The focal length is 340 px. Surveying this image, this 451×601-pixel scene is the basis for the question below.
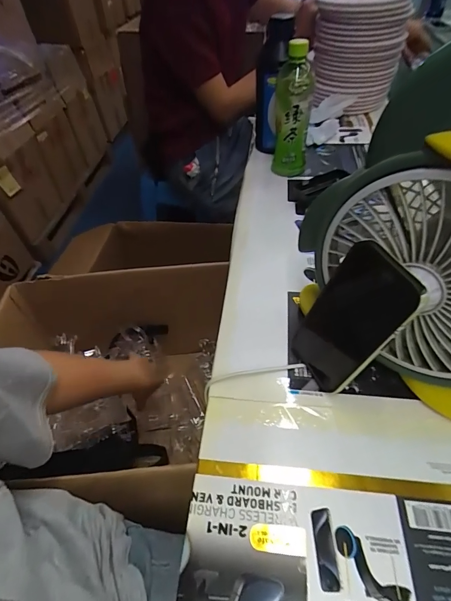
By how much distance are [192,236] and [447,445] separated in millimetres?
1005

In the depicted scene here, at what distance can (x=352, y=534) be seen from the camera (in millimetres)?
271

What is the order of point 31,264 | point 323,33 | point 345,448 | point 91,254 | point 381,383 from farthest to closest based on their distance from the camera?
point 31,264
point 91,254
point 323,33
point 381,383
point 345,448

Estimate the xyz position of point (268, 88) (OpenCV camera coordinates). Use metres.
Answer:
(0.077, -0.380, 0.605)

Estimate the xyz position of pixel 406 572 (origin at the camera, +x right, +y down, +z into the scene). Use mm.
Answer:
(136, 205, 254)

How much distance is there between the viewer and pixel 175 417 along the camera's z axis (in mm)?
753

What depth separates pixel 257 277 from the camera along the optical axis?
0.54m

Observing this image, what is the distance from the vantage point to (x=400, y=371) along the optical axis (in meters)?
0.34

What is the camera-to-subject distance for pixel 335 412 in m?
0.34

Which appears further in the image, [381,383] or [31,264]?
[31,264]

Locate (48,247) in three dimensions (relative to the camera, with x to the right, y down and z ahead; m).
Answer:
(-0.953, -0.288, 1.818)

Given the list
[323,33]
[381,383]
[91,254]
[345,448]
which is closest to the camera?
[345,448]

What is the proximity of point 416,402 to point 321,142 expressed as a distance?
568mm

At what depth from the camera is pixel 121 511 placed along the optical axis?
433mm

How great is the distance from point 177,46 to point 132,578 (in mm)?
944

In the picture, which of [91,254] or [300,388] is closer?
[300,388]

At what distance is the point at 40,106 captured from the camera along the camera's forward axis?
1.69 meters

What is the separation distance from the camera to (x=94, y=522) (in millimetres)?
387

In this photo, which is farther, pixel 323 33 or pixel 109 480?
pixel 323 33

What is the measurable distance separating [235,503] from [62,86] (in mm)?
2183

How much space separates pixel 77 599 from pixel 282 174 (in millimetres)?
645

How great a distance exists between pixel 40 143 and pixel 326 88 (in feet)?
4.74

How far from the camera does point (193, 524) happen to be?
0.924 ft
